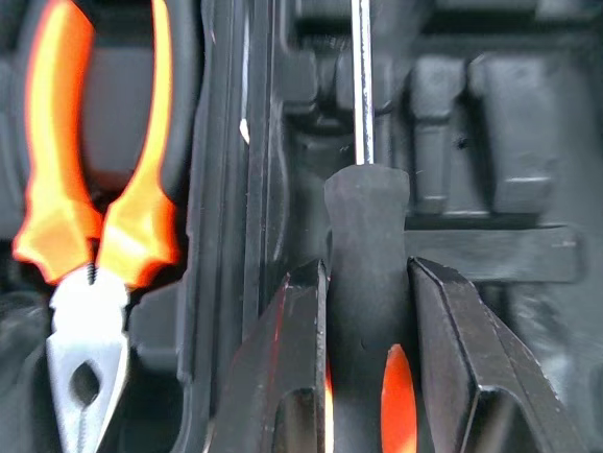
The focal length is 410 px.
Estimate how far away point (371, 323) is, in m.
0.08
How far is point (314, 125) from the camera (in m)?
0.12
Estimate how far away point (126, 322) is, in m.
0.10
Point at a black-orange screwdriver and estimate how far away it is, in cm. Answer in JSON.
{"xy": [87, 344], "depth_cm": 10.2}
